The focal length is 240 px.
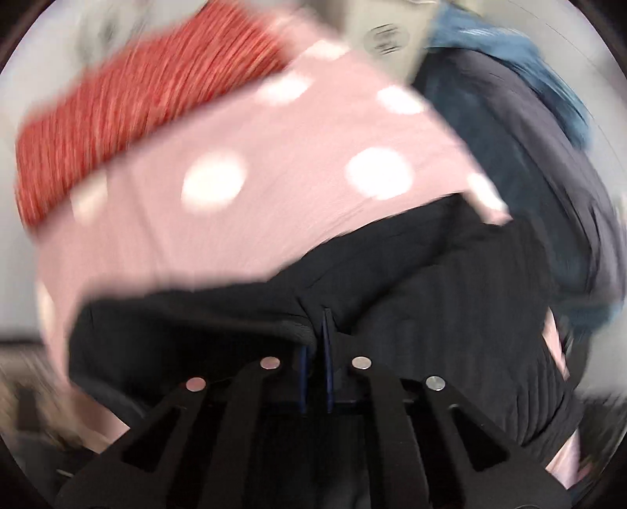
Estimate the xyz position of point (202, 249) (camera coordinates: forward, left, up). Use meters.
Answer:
(0.202, 0.099, 0.004)

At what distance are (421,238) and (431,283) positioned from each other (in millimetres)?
51

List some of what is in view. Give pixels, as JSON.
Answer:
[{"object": "red cloth", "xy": [129, 114]}]

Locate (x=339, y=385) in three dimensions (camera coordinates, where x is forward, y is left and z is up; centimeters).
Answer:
(7.3, -1.0, -4.5)

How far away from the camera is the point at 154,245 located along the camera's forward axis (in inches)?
7.92

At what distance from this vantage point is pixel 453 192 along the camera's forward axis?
0.24 m

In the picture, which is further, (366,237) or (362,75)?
(362,75)

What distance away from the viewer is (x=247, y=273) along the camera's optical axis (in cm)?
20.0

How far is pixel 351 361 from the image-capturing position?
0.08m

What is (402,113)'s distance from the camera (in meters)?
0.28

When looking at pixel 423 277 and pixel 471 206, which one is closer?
pixel 423 277

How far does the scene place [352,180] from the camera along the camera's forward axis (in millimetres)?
232

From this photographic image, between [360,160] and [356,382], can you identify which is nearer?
[356,382]

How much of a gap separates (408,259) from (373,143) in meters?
0.14

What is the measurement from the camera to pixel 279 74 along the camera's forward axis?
0.927 ft

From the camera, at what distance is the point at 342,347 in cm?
9.2

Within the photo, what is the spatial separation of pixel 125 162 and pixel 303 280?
26.9 centimetres

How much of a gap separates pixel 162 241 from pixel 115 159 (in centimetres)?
16.4
